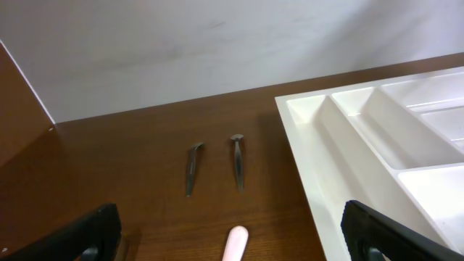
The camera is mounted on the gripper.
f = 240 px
Relative to where the hand is now, is the container @ (377, 138) left or right?

Right.

Relative to my gripper, is the small spoons @ (193, 168) on the left or the right?

Left.

In this image, is the pink-handled utensil @ (235, 243) less than 30 cm from the tips of the fingers? Return a boolean.

True

From the tips of the fingers, how far forward along the approach axis is the small spoons @ (193, 168)? In cm, please.

24.5 cm.

Estimate depth: the container @ (377, 138). In cm, please.

36.4 cm.

